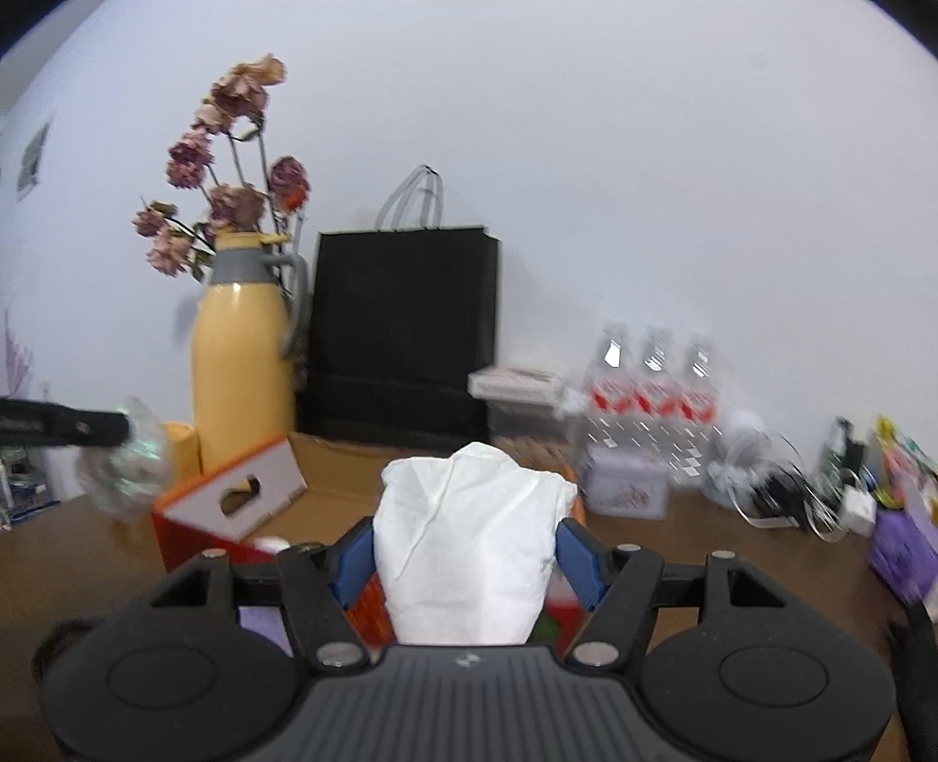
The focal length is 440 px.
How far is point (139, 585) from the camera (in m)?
0.273
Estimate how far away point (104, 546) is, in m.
0.310
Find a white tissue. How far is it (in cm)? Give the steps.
Pixel: (467, 525)
Endpoints: (374, 530), (552, 563)
Apparent span = √((552 − 374)² + (563 − 530)²) = 181 px
Real span ≈ 5.2 cm
Depth = focal length × real span ÷ apparent span = 440 × 5.2 ÷ 181 = 12.6 cm
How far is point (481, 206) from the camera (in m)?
0.578
